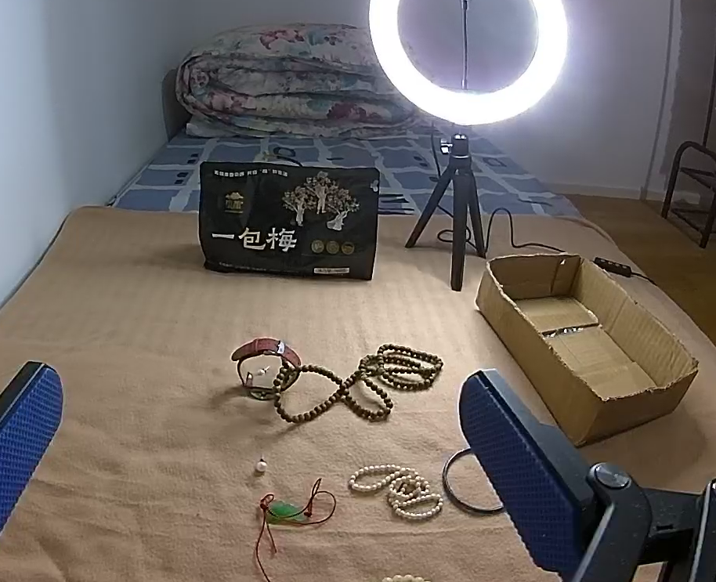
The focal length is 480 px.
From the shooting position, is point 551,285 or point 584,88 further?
point 584,88

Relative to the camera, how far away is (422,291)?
0.640m

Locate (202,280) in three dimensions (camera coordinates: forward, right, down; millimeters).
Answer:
(611, -203, -13)

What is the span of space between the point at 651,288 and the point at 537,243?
0.222 metres

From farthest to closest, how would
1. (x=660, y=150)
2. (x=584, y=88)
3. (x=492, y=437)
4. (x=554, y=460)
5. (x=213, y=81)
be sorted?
(x=660, y=150), (x=584, y=88), (x=213, y=81), (x=492, y=437), (x=554, y=460)

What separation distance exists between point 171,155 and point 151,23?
1.186ft

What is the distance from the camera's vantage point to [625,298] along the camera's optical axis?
1.778 feet

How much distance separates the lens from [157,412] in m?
0.408

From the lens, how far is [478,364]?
516mm

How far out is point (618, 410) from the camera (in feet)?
1.277

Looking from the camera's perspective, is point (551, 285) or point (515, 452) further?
point (551, 285)

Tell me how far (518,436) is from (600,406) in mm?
349

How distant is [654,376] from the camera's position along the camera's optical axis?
48.3 centimetres

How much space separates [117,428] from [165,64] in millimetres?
1171

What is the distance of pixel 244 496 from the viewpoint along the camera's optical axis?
0.350 metres

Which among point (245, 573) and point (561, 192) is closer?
point (245, 573)

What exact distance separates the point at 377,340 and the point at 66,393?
334 mm

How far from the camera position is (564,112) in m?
1.890

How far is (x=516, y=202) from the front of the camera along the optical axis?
1000mm

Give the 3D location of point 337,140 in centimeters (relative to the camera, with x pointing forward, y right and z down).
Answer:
(133.6, -5.2, -42.8)

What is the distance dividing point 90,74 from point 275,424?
2.363ft

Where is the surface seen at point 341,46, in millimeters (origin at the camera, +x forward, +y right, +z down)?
(1209, -25, -666)

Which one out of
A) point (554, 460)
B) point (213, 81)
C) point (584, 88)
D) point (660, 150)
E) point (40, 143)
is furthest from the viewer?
point (660, 150)
